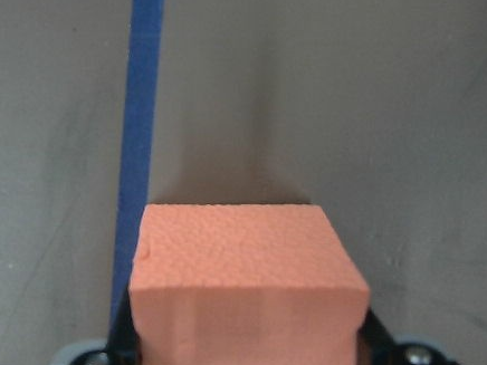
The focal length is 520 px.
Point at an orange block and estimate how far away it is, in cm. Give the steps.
Position in the image: (249, 295)
Edges: (131, 296), (368, 296)
Size in the image = 368 - 131 = 237 px
Real size ≈ 5.8 cm
Distance = focal length · real size / size in the image = 520 · 5.8 / 237 = 12.7 cm
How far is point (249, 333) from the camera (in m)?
0.12
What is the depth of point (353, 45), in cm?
17.2
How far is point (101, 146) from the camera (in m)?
0.17
